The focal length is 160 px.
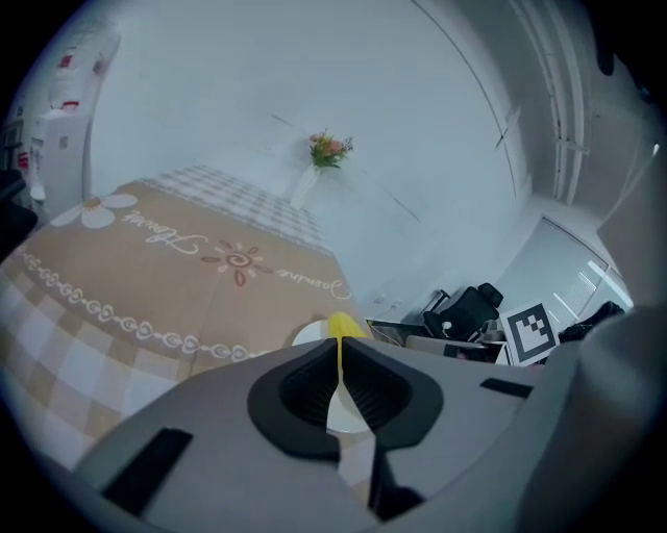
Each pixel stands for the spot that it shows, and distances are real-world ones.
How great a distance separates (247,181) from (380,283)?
3.710 ft

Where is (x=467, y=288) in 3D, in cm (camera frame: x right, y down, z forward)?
(158.1, 31.2, 158.4)

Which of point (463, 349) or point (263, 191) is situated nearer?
point (463, 349)

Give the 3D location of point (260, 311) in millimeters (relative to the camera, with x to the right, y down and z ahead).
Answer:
(-106, 66, 197)

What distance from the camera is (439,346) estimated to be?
6.07 inches

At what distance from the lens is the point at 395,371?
2.47 inches

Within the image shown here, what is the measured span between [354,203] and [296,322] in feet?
2.390

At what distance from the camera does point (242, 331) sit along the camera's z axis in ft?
0.527

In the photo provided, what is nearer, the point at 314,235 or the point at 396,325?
the point at 314,235

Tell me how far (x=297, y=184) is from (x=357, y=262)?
619mm

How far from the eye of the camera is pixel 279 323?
201mm

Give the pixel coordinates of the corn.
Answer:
(345,326)

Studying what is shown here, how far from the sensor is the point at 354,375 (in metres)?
0.087

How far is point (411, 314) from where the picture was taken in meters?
1.758

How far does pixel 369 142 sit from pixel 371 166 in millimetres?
117

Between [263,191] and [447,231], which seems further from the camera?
[447,231]

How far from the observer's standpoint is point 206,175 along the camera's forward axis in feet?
1.460

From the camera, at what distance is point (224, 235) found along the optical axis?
0.889ft
